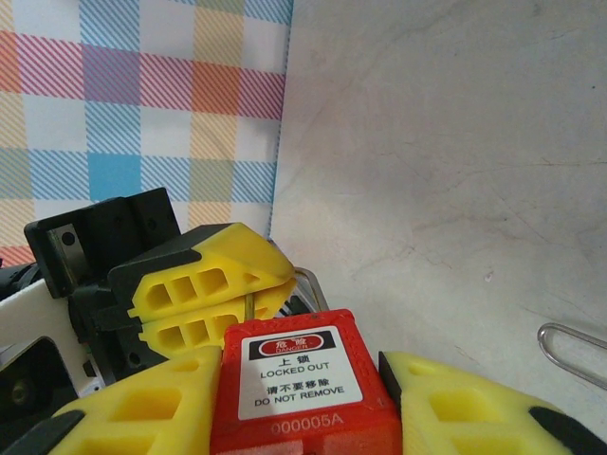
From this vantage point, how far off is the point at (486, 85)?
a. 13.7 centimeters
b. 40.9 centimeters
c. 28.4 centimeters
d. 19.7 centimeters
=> c
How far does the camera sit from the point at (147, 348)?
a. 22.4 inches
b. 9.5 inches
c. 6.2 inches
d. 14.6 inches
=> c
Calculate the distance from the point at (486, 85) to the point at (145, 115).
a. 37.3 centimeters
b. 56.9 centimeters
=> b
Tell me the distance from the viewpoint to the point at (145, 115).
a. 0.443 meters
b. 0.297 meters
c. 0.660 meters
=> c
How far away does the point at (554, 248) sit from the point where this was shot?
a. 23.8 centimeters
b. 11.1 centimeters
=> a
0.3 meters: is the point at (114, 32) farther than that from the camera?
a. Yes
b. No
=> a
